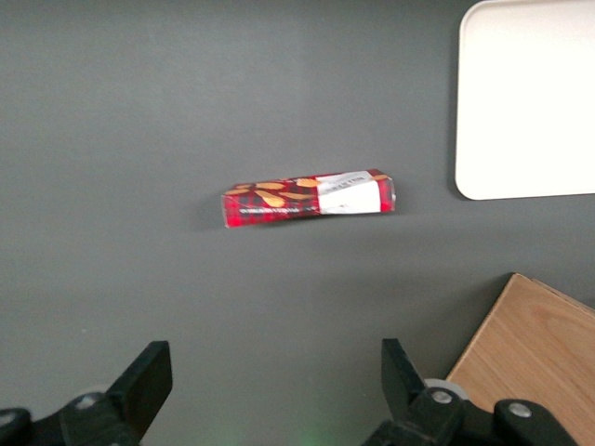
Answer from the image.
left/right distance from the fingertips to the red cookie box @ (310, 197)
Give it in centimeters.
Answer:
2.7cm right
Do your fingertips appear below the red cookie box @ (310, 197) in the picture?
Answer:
yes
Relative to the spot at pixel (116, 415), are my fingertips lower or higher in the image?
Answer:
higher
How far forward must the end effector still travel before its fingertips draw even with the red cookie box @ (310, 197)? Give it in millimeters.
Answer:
about 301mm
